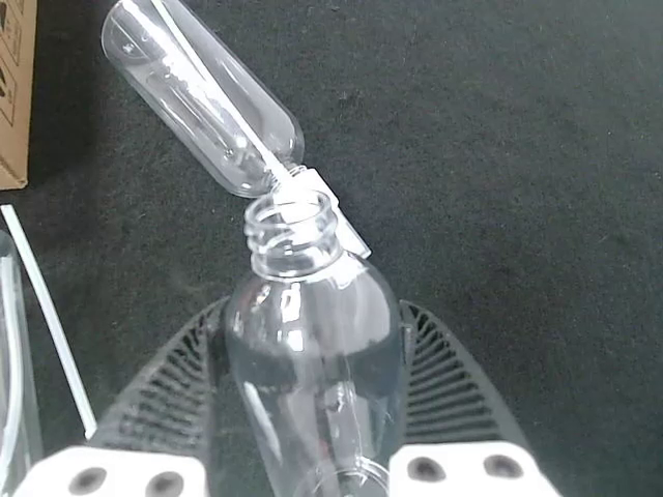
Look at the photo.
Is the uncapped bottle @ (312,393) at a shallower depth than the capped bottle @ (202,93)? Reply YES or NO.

YES

